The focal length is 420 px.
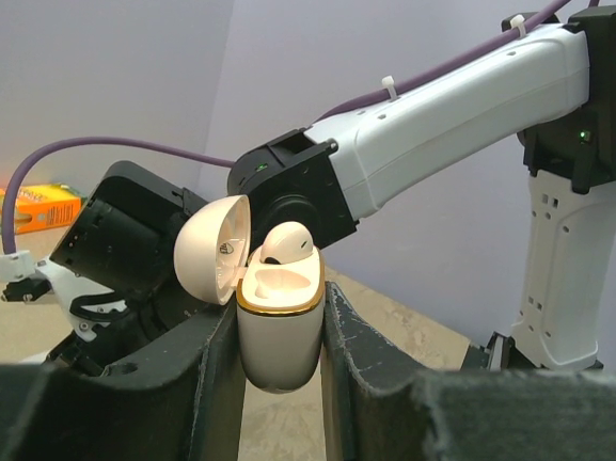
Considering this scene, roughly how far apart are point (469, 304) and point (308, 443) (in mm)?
455

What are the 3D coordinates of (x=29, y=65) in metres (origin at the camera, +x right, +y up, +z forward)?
(-0.412, 0.244, 0.605)

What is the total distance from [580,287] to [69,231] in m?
0.385

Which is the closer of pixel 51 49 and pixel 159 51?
pixel 51 49

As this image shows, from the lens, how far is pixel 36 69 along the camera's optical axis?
61.7 cm

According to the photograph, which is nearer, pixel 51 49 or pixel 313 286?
pixel 313 286

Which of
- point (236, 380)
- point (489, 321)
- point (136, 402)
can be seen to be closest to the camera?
point (136, 402)

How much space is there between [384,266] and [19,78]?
0.681 metres

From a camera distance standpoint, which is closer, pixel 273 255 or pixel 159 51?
pixel 273 255

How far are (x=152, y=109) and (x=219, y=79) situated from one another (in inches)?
7.64

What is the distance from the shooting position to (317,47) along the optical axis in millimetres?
818

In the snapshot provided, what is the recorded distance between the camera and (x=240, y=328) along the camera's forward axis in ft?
0.347

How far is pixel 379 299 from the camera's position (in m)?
0.761

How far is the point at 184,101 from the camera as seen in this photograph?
34.90 inches

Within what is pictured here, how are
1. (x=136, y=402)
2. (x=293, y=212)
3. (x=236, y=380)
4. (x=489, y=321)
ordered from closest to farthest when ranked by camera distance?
(x=136, y=402) → (x=236, y=380) → (x=293, y=212) → (x=489, y=321)

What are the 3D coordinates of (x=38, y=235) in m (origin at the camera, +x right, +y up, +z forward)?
(-0.411, -0.007, 0.630)

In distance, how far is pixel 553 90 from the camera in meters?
0.263

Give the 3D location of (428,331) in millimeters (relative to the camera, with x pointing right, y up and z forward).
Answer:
(203, -170, 701)

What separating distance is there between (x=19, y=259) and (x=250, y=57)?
0.736m

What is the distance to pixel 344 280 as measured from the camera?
0.796 m

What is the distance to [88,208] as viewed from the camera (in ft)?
0.708

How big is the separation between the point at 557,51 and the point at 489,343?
1.983ft

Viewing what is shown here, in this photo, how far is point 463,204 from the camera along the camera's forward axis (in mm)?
730
